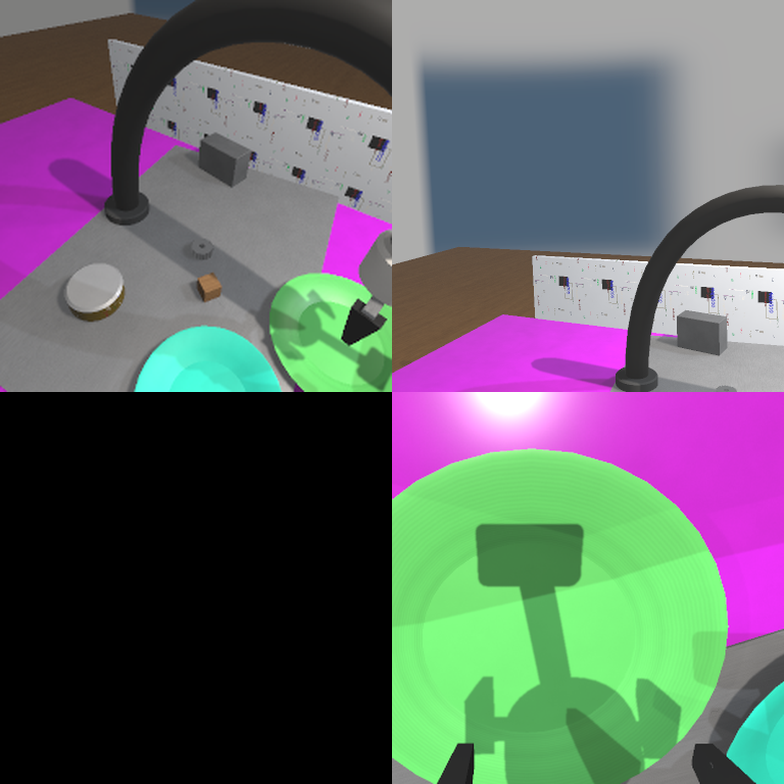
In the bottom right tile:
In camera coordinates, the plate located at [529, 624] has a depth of eight inches.
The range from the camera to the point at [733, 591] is nine inches.
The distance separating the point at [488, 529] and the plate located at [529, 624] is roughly two inches.
